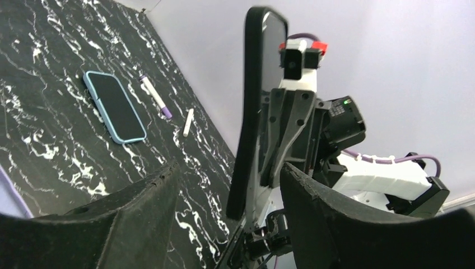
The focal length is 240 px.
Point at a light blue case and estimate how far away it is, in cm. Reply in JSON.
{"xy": [103, 112], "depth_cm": 42.7}
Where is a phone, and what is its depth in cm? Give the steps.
Position in the image: (124, 125)
Opposite edges: (96, 72), (133, 142)
Span in pixels = sqrt((133 - 96)**2 + (142 - 72)**2) = 79 px
True span ~ 15.5 cm
Distance from the camera = focal length * true span / span in pixels = 240 * 15.5 / 79 = 47.1 cm
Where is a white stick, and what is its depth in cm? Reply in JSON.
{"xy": [192, 110], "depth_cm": 71.5}
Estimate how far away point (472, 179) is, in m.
0.663
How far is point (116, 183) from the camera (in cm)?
38.8
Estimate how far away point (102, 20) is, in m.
0.585
